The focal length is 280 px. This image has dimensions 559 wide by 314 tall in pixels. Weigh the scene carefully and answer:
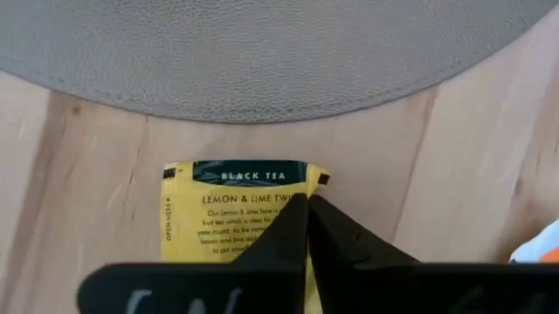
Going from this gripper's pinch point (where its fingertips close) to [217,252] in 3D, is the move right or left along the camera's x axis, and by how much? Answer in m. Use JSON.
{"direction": "left", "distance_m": 0.031}

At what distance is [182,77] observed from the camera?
87 millimetres

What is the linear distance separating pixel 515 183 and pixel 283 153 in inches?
3.31

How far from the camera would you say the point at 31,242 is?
0.294 feet

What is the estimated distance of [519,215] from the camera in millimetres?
102

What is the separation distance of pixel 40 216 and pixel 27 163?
0.056 ft

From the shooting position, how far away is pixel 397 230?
0.099m

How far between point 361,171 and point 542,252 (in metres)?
0.074

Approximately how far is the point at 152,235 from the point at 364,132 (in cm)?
7.7

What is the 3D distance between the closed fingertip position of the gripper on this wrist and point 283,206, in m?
0.019

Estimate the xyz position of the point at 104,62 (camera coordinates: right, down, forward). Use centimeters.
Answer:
(-5.3, -2.9, 8.4)

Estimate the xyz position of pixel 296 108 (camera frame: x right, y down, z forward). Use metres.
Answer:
(0.005, -0.016, 0.091)

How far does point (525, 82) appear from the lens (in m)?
0.095

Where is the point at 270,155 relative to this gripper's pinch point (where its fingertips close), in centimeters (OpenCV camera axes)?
(-1.4, -2.0, -1.8)

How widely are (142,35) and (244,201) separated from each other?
0.195 ft

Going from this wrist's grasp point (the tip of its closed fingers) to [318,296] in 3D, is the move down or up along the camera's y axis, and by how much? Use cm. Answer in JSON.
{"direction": "down", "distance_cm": 2.8}

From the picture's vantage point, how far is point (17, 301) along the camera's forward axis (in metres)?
0.091

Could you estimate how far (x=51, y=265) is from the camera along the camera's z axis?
0.298ft

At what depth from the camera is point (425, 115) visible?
3.71 inches

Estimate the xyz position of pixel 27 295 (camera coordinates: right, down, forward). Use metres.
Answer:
(-0.083, 0.044, 0.091)

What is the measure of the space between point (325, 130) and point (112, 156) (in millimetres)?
68

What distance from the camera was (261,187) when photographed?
0.301 feet
